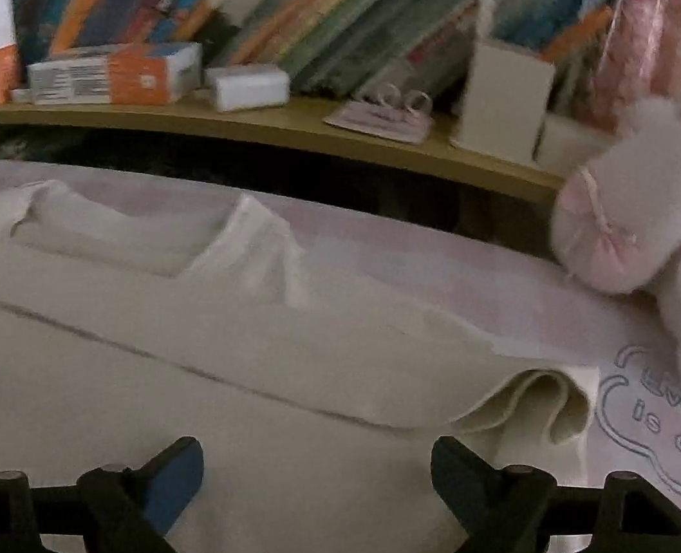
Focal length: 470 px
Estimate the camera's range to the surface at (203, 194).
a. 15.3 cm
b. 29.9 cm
b
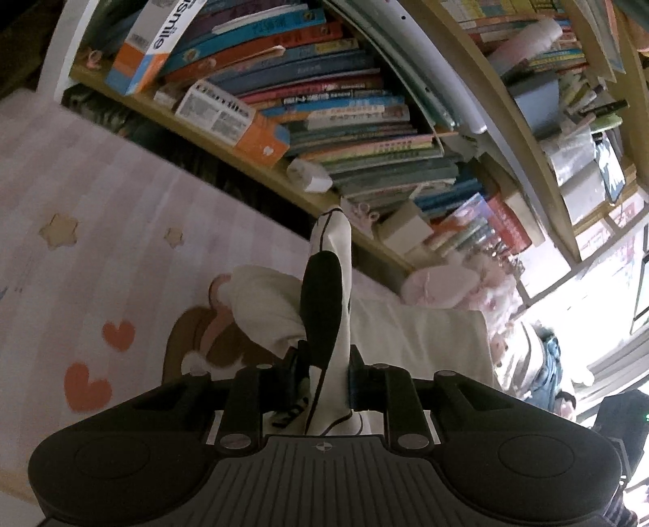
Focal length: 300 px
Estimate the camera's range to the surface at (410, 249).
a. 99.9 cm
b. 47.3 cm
b
